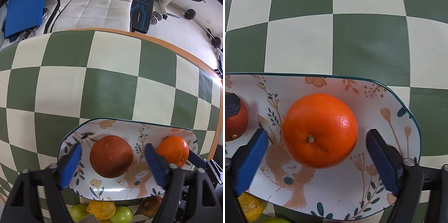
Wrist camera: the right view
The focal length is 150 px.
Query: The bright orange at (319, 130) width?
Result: 0.057 m
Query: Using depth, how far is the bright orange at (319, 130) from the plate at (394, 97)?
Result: 0.063 m
